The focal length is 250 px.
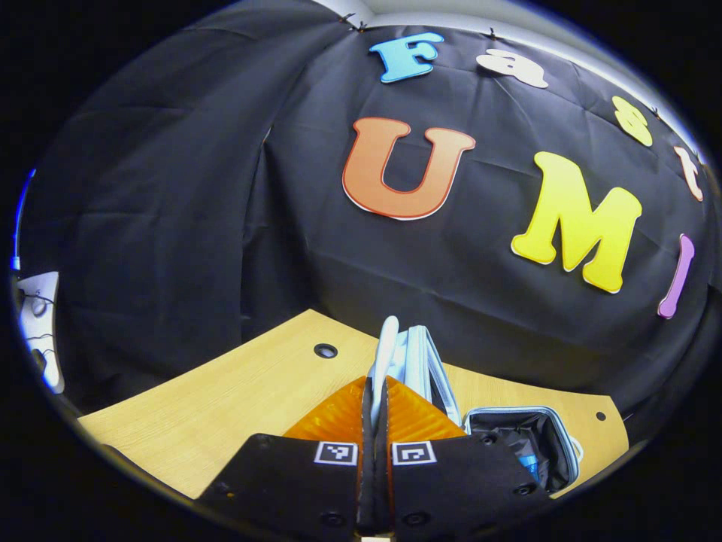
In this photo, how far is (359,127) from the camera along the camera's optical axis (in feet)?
1.78

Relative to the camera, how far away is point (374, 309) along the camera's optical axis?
0.58m

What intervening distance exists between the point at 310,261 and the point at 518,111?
2.330 feet

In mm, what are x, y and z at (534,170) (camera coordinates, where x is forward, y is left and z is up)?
(385, -375, 257)

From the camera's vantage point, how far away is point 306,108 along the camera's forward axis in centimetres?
54.6

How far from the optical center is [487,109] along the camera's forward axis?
1.331 feet

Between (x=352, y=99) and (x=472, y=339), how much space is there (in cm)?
80.1

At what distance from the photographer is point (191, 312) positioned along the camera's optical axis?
1.952 feet

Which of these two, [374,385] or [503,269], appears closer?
[374,385]

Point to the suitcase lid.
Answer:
(422, 354)

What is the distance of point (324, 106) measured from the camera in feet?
1.78

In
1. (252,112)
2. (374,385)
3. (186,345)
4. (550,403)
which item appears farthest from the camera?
(186,345)

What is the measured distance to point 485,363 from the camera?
0.49 m

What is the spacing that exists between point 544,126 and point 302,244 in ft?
2.38

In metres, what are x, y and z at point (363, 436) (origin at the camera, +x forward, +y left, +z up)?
(0.072, 0.001, -0.072)

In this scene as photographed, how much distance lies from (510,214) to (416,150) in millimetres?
276

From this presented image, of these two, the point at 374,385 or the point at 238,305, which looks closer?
the point at 374,385

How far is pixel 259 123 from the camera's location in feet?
1.80
